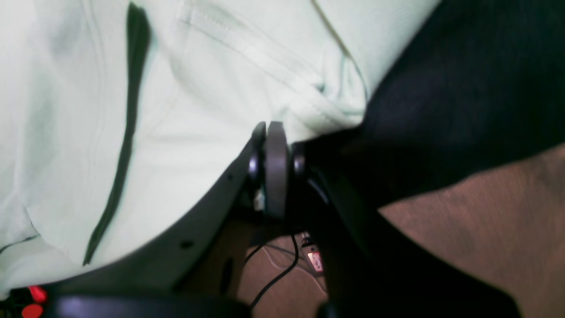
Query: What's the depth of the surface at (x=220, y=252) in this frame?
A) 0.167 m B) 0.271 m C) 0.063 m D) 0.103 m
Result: C
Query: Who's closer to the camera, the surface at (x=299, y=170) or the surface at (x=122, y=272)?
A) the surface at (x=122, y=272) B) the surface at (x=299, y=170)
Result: A
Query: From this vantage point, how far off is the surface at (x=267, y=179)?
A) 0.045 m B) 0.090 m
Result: B
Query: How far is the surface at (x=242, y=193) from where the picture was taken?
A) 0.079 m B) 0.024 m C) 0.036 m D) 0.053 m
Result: A
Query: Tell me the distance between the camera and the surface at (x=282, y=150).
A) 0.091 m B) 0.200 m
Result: A
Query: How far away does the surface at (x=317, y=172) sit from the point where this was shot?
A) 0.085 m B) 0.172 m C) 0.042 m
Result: A
